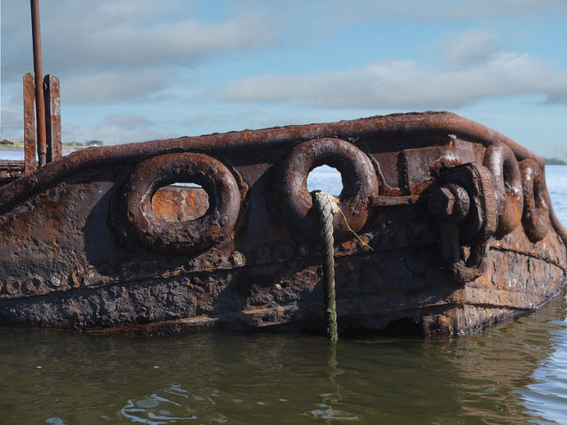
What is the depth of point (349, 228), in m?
4.516
